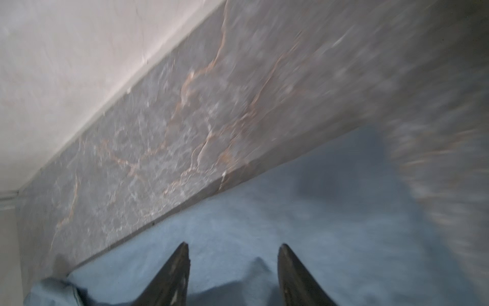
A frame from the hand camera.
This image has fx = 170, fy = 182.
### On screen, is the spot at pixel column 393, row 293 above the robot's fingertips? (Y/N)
N

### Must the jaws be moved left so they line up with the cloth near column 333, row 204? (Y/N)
N

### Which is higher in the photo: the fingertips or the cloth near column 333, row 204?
the cloth near column 333, row 204

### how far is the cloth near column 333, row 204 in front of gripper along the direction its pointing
32 mm

